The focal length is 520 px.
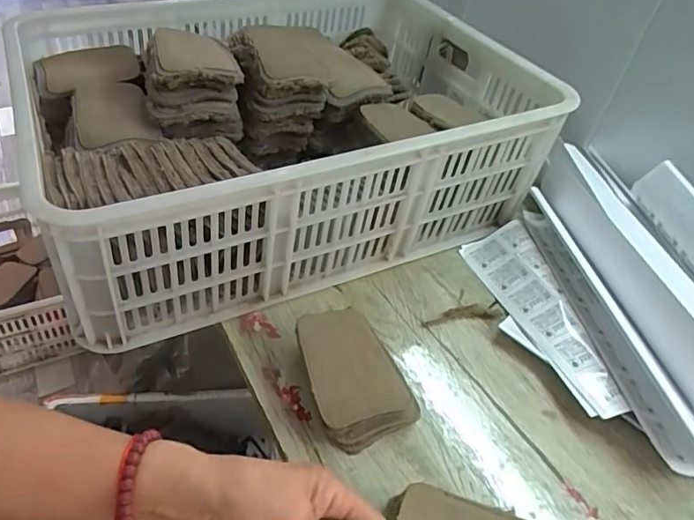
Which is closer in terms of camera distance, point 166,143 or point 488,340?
point 166,143

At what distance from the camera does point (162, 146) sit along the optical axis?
19.84 inches

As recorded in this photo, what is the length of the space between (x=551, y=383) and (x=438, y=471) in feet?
0.542

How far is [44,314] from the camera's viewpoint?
3.315 feet

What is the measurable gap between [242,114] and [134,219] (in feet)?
0.875

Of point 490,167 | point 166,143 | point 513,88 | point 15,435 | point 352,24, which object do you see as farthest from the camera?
point 352,24

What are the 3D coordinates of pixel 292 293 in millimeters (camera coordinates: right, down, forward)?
(-67, 37, 618)

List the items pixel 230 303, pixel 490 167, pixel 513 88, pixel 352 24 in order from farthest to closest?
1. pixel 352 24
2. pixel 513 88
3. pixel 490 167
4. pixel 230 303

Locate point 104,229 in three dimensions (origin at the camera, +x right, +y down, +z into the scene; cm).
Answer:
(-19.8, -2.5, 40.3)

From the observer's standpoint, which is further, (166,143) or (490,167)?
(490,167)

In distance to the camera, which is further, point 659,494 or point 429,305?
point 429,305

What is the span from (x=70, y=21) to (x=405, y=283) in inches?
22.56

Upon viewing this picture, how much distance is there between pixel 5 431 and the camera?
1.028 ft

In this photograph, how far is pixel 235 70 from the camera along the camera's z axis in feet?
1.867

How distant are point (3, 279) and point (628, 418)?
1.255 meters

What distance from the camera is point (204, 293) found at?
56.9 cm

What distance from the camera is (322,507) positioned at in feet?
1.138

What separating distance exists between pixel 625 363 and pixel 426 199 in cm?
27.0

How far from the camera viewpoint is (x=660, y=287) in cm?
60.4

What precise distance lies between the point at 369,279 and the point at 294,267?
0.101 meters

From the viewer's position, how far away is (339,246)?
0.594 metres

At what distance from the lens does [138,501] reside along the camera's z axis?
33.0cm

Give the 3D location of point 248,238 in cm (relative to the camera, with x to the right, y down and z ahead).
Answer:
(-9.8, -2.2, 50.5)
